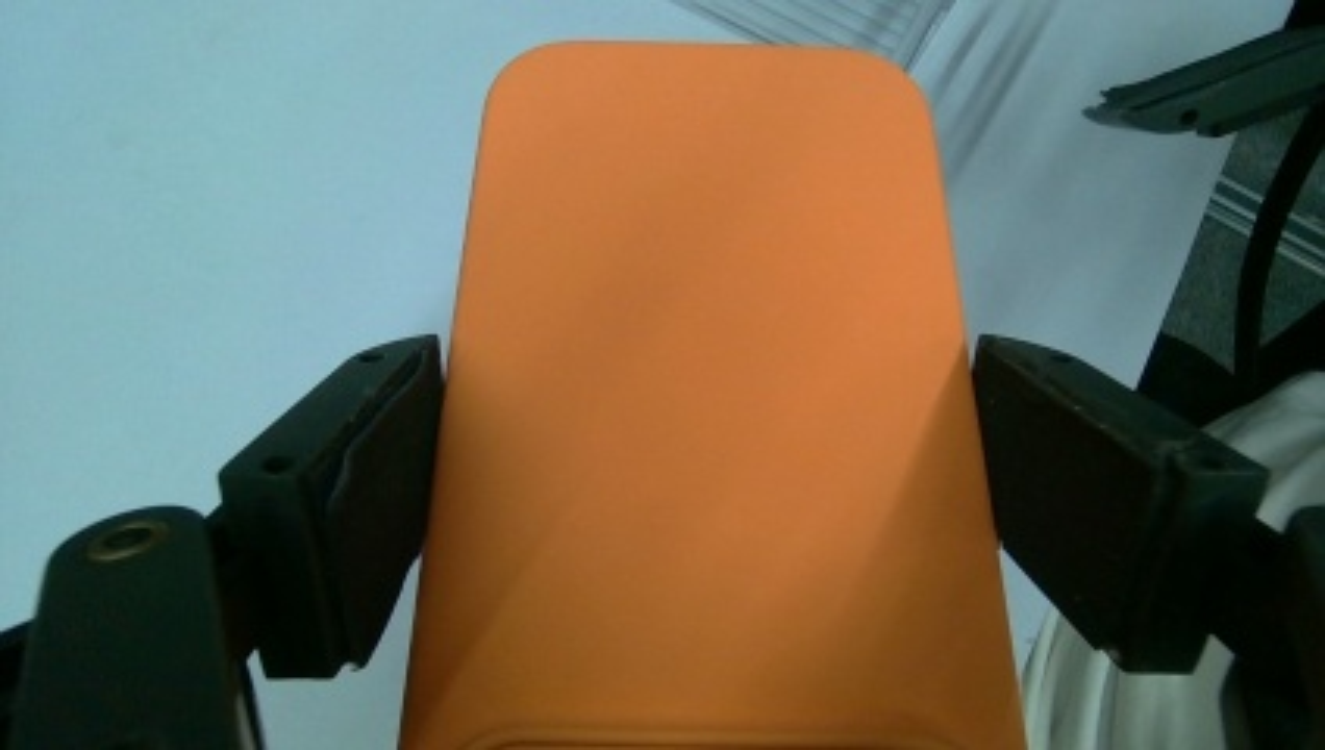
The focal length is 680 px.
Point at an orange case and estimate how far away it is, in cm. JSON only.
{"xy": [710, 585], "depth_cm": 7.8}
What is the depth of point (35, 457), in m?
0.205
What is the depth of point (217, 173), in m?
0.244
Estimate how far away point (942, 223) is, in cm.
9.5
